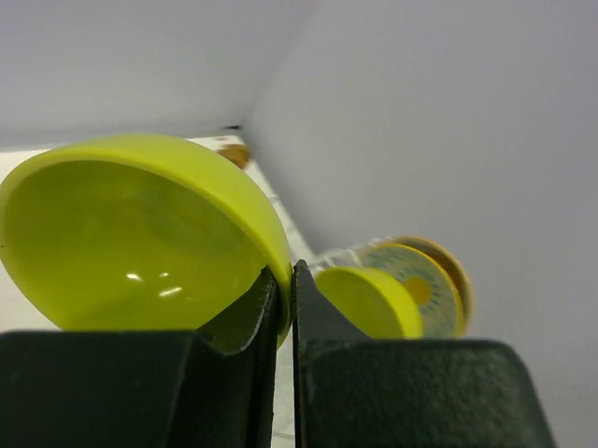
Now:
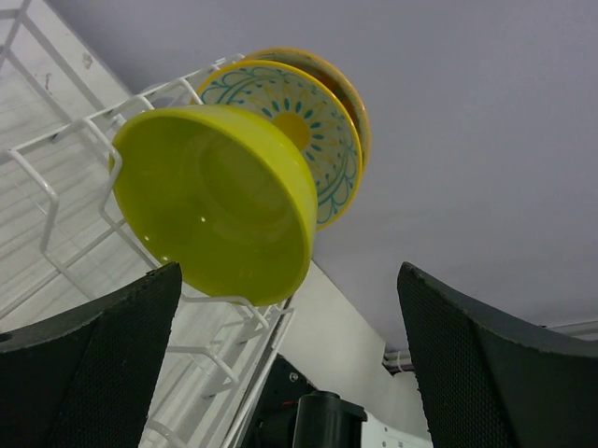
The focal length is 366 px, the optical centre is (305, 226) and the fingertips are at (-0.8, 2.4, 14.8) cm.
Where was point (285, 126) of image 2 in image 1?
[411, 286]
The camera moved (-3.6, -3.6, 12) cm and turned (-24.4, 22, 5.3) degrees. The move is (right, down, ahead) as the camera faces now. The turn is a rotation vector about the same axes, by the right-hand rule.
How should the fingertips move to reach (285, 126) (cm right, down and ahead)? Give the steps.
In image 1: (411, 286)
Lens distortion: too large to triangulate
Estimated depth: about 24.9 cm
Right of the camera = (x - centre x) * depth / focal length = (285 - 305) * 24.9 / 366 = -1.4 cm
Down from the camera = (y - centre y) * depth / focal length = (126 - 226) * 24.9 / 366 = -6.8 cm
Offset = (right, down, depth) - fingertips = (-1.4, -6.8, 24.9) - (-0.8, 2.4, 14.8) = (-0.6, -9.2, 10.1) cm
Would the fingertips close on that exact spot? no
